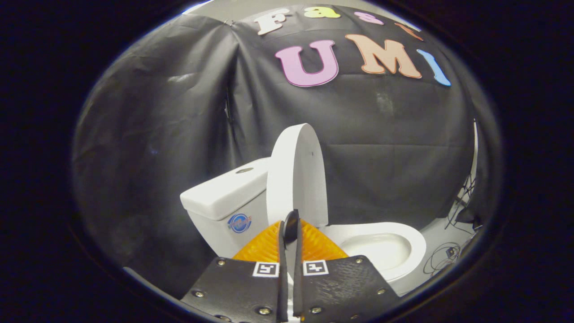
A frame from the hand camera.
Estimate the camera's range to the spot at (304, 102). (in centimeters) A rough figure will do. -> 65 centimeters.
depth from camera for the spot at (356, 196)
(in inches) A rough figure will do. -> 27 inches.
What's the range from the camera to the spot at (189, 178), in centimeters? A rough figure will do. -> 45 centimeters.
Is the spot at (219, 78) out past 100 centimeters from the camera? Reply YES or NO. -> NO.
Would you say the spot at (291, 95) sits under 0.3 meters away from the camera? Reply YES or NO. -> NO.
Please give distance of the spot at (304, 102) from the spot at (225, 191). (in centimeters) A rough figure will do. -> 62 centimeters.
